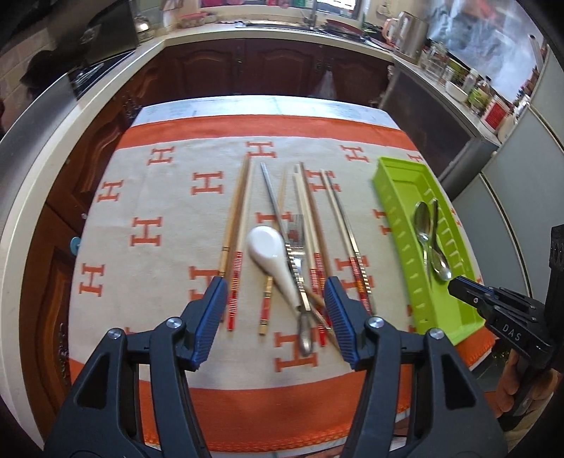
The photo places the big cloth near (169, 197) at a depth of 11.1 in.
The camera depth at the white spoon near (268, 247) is 9.6 in.
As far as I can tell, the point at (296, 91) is 36.0 in from the camera.
